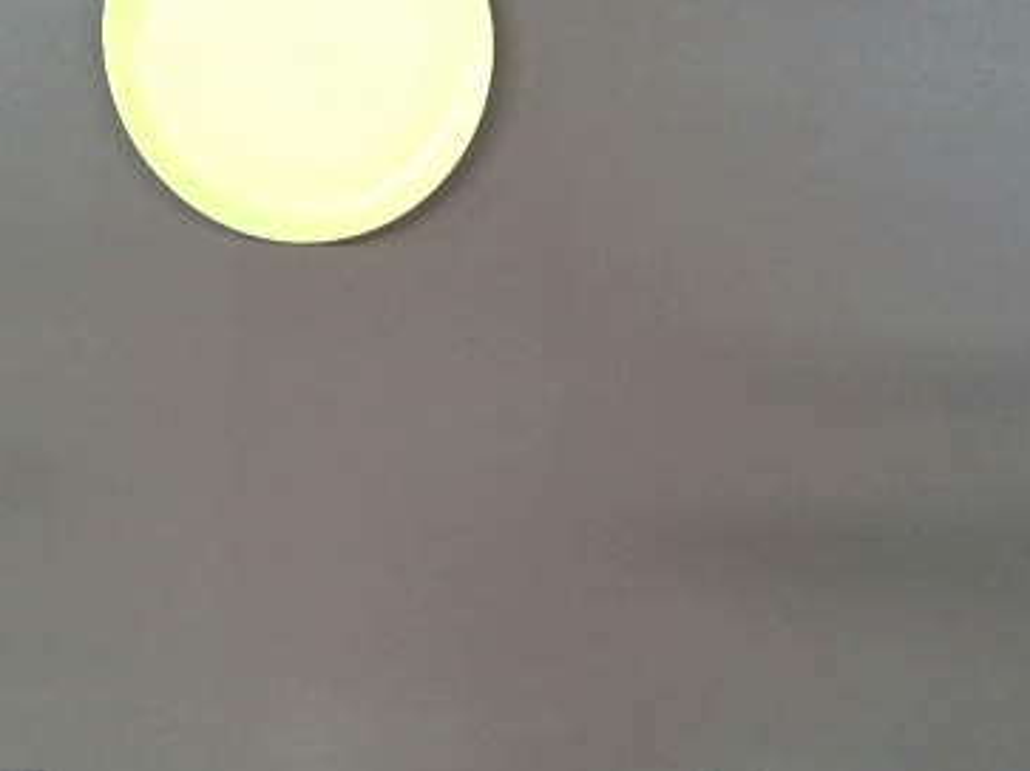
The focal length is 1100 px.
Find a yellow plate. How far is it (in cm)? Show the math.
Location: (296, 1)
Opposite edges: (103, 39), (492, 39)
Apparent size = 492 − 103 = 389 px
Real size ≈ 18.6 cm
Depth = focal length × real size ÷ apparent size = 1100 × 18.6 ÷ 389 = 52.6 cm
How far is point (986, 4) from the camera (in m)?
0.525
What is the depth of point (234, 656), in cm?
63.2
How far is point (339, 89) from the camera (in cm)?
53.8
